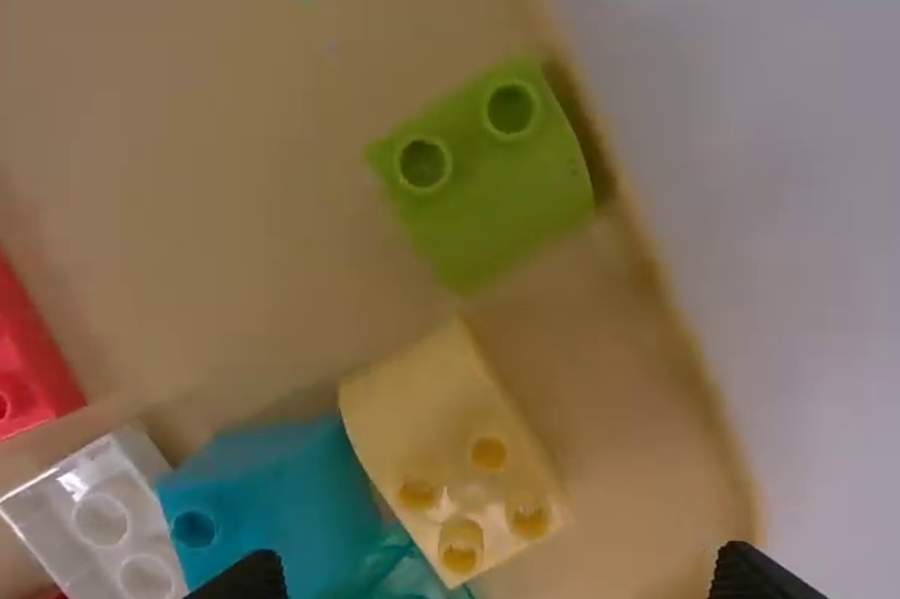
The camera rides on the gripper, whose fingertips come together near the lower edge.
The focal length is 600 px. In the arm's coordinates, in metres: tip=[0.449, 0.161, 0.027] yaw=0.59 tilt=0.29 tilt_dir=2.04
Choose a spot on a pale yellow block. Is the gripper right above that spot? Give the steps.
Pale yellow block: at (432, 435)
Where the gripper would land: (495, 504)
Error right in the picture ≈ -0.013 m
Error up in the picture ≈ 0.015 m
Picture right, in the arm's axes = (cos(yaw), sin(yaw)) = (cos(0.59), sin(0.59)) = (0.831, 0.556)
Picture up, in the arm's axes = (-sin(yaw), cos(yaw)) = (-0.556, 0.831)
Move = error right * picture right + error up * picture up = -0.013 * (0.831, 0.556) + 0.015 * (-0.556, 0.831) = (-0.019, 0.005) m
Goal = tip + move = (0.449, 0.161) + (-0.019, 0.005) = (0.430, 0.166) m
Length of the move = sqrt((-0.019)^2 + 0.005^2) = 0.01965 m
Lined up (within 0.02 m)? 0.01965 < 0.02, so yes
